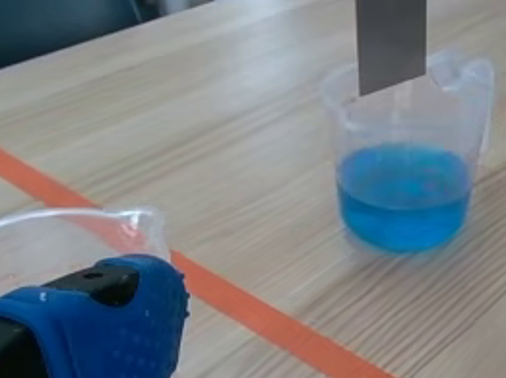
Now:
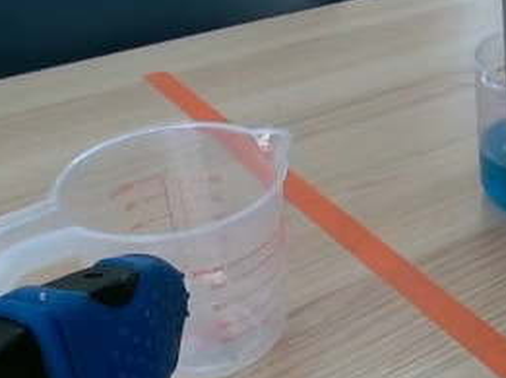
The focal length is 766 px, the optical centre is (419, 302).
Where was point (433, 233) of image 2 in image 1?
[304, 280]
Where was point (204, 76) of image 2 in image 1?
[3, 126]
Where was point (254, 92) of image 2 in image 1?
[68, 139]
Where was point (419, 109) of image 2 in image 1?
[254, 142]
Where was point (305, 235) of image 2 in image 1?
hidden
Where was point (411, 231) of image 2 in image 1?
[282, 281]
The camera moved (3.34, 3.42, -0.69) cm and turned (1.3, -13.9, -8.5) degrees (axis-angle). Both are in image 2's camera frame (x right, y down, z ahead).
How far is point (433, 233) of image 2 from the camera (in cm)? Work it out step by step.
Match in image 1: (304, 280)
Lens distortion: small
With the camera's turn undone = (304, 280) rotated by (-1.3, 13.9, 8.5) degrees = (493, 295)
Parallax in y = 295 − 233 = 62 px
Pixels from centre = 295 − 302 = -7 px
Depth = (focal length × move down − pixels from centre × move ahead) ÷ parallax = (766 × 3.42 − (-7) × (-0.69)) ÷ 62 = (2619.72 − 4.83) ÷ 62 = 2614.89 ÷ 62 = 42.2 cm
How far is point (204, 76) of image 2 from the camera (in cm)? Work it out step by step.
Match in image 1: (3, 126)
Lens distortion: too large to triangulate
Depth by eye ≈ 61.1 cm
